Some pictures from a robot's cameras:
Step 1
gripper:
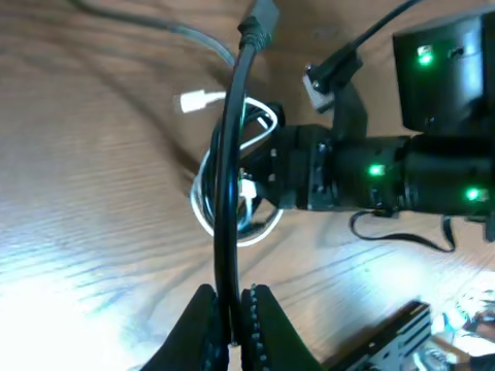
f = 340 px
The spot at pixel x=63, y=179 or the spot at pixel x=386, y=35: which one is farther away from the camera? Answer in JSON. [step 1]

{"result": "spot at pixel x=386, y=35"}

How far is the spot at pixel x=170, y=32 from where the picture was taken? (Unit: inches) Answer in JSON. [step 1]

{"result_in": 11.7}

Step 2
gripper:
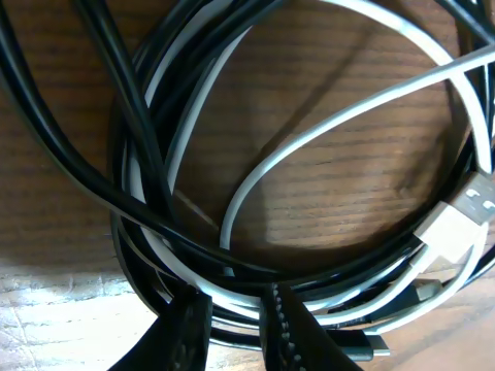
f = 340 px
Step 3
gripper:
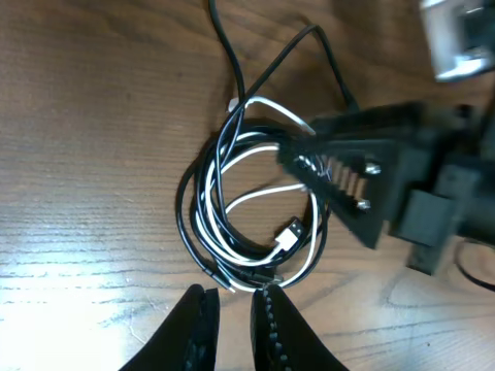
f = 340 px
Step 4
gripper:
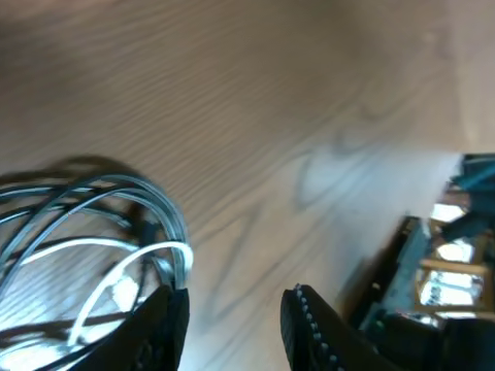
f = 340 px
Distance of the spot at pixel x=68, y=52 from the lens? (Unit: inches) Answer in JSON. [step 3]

{"result_in": 7.8}

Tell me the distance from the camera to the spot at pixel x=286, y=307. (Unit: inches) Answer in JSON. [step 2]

{"result_in": 3.1}

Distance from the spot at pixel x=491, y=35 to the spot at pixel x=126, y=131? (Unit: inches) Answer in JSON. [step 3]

{"result_in": 7.9}

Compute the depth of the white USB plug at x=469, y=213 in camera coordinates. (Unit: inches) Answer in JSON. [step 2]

{"result_in": 4.0}

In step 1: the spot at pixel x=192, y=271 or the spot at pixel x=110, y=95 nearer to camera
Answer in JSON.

{"result": "spot at pixel x=110, y=95"}

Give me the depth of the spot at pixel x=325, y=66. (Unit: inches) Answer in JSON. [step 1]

{"result_in": 11.0}

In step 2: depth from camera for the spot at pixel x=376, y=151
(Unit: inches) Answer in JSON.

{"result_in": 4.2}

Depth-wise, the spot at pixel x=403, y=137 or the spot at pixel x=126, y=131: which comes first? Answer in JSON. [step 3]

{"result": "spot at pixel x=403, y=137"}

